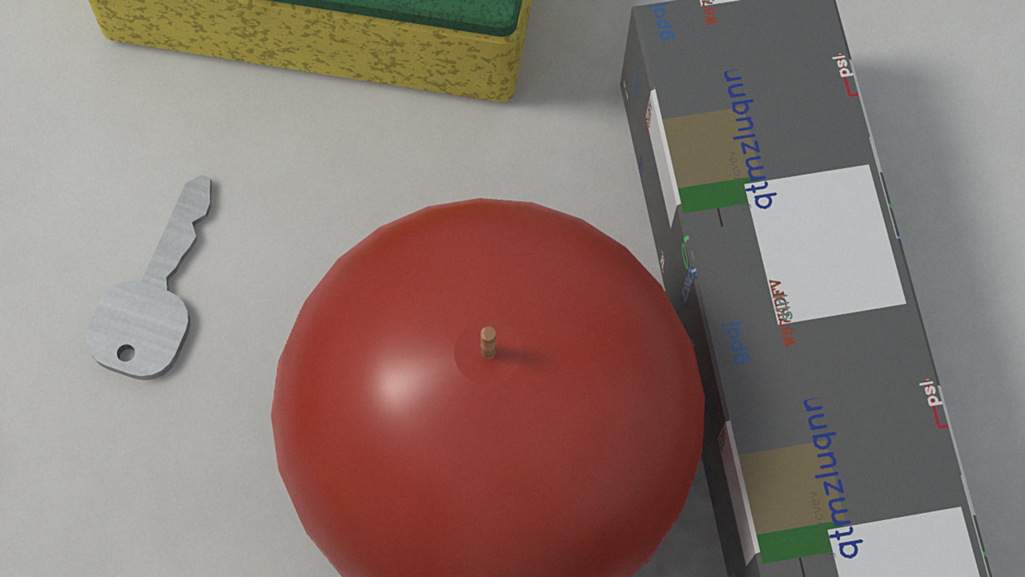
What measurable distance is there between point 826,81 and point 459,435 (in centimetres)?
12.1

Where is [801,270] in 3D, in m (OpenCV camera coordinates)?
(0.058, -0.004, 0.350)

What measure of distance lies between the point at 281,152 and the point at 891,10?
0.148m

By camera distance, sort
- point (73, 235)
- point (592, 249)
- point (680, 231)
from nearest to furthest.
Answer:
point (592, 249) < point (680, 231) < point (73, 235)

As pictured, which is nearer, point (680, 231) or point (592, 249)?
point (592, 249)

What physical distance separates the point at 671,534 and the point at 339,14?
0.133 metres

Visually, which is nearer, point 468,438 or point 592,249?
point 468,438

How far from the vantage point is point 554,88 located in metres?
0.406

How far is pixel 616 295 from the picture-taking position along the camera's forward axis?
0.314 metres

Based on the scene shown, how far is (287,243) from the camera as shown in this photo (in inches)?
15.41

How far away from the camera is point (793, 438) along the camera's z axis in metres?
0.338

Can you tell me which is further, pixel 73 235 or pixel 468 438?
pixel 73 235

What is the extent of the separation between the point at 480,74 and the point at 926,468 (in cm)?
13.2

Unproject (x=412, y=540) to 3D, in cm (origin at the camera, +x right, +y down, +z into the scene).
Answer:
(-1.8, 4.4, 30.4)

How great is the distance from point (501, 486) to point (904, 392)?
0.090m

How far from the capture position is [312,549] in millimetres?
367

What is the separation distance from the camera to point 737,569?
352 millimetres

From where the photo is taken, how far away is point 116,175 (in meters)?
0.397

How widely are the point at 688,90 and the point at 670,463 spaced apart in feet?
0.289

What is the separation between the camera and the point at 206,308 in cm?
38.6

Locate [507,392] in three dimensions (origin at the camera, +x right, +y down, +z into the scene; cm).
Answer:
(-0.1, 1.8, 30.0)

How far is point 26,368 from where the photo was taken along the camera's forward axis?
38.0 cm

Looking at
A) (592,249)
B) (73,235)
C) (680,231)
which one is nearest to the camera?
(592,249)
